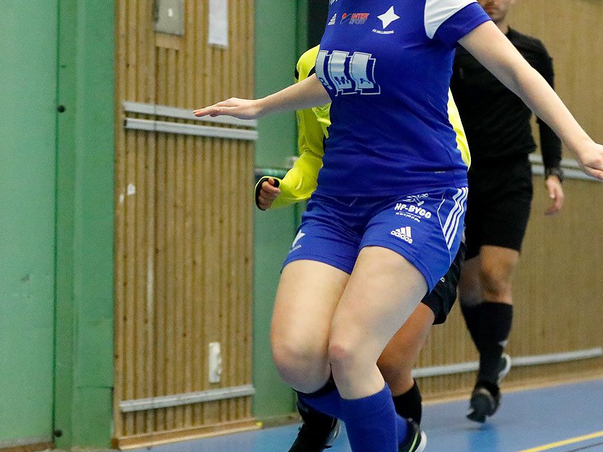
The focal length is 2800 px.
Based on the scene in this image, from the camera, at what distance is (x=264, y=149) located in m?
14.6

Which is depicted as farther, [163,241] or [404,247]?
[163,241]

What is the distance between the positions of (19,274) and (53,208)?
0.49 meters

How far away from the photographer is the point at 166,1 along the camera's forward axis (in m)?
12.7

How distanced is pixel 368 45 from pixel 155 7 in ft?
18.1

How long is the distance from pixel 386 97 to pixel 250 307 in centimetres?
680

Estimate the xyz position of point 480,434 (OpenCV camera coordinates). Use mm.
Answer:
(843, 980, 13205)

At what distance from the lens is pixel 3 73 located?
1173 centimetres

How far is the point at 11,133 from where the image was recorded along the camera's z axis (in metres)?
11.8

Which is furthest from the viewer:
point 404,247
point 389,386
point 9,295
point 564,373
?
point 564,373

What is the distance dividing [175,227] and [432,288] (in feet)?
18.6

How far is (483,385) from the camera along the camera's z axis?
13579mm

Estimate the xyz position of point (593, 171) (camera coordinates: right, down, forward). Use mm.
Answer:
(652, -122, 6272)

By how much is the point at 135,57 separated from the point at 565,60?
8.42 m

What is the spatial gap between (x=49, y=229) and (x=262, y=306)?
2605mm

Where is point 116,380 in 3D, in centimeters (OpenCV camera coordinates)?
(-80, 67, 1210)

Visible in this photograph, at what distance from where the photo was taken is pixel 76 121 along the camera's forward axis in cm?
1224

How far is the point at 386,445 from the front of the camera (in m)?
7.15

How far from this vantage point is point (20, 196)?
11948mm

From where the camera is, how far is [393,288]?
22.7 feet

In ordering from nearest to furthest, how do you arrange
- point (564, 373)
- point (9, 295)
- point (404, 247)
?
1. point (404, 247)
2. point (9, 295)
3. point (564, 373)

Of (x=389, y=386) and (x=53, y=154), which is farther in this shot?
(x=53, y=154)
